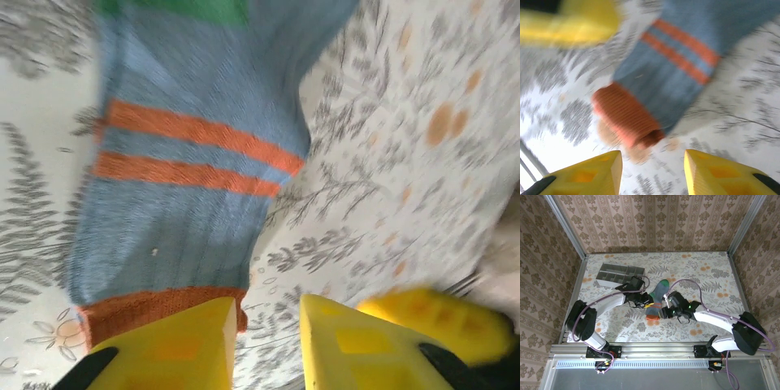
the teal-grey sock located at 186,211 offset from gripper (L/R) ... left 3.7 cm
the teal-grey sock located at 186,211 forward separation from the fingertips along the gripper's pointing direction ... 5.7 cm
